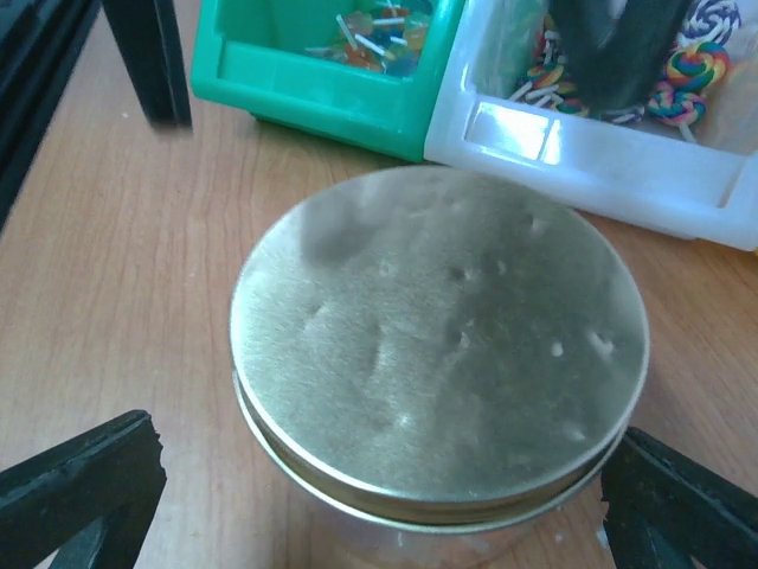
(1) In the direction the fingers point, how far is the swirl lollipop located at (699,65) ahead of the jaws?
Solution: Approx. 19.1cm.
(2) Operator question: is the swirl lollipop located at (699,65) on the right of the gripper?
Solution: Yep.
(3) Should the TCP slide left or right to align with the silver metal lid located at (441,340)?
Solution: Right, no doubt.
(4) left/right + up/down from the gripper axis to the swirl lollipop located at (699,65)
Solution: The gripper should go 15.9cm right and 7.0cm up.
